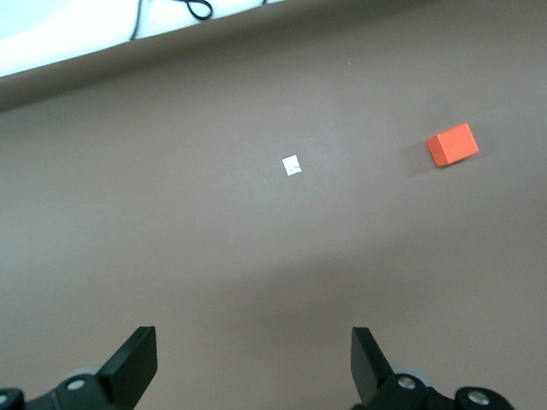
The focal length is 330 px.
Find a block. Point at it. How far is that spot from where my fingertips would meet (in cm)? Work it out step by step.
Where the fingertips would meet: pixel (255, 334), depth ~ 16.4 cm
Block: pixel (455, 144), depth ~ 51.0 cm
Ahead = object depth - fingertip depth = 51.0 - 16.4 = 34.6 cm
Right of the fingertips ~ 28.8 cm
Down from the fingertips ~ -16.2 cm
Distance = sqrt(ahead**2 + right**2 + down**2) = sqrt(34.6**2 + 28.8**2 + (-16.2)**2) = 47.8 cm
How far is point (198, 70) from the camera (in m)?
0.58
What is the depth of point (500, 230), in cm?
54.6
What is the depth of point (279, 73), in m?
0.57
